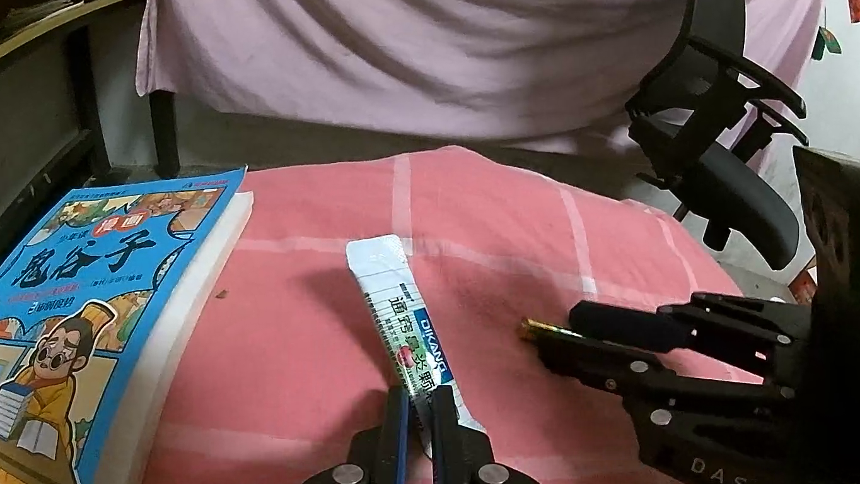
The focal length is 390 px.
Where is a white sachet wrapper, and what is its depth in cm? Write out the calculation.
Pixel: (406, 323)
Edge pixels: (387, 350), (434, 329)
Span in pixels = sqrt((434 - 387)^2 + (350 - 329)^2) = 51 px
Physical span: about 1.7 cm
Distance from the camera = focal length * physical span / span in pixels = 390 * 1.7 / 51 = 13.0 cm
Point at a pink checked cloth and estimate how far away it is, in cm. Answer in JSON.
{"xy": [299, 342], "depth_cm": 13.2}
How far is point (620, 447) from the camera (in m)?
0.125
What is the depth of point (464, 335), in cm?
14.8
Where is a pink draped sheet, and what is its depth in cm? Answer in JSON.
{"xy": [444, 1], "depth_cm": 62.4}
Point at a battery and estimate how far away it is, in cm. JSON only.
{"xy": [535, 327], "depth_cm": 15.5}
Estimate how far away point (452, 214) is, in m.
0.192
